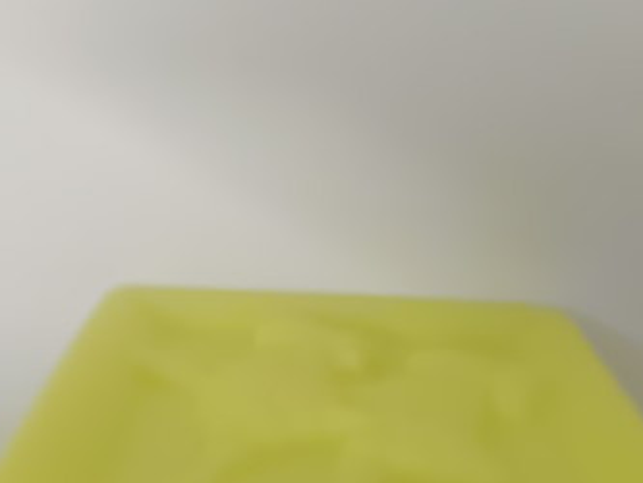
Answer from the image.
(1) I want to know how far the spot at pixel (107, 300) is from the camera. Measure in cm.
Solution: Approximately 10.8 cm
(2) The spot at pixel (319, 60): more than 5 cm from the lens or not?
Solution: Yes
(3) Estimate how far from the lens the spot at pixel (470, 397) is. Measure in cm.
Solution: Approximately 9.0 cm
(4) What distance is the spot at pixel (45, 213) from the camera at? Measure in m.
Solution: Approximately 0.111 m
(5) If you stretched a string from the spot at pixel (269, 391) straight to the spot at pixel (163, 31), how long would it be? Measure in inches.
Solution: Approximately 1.7 in
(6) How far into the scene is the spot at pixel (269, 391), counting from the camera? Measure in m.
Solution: Approximately 0.088 m
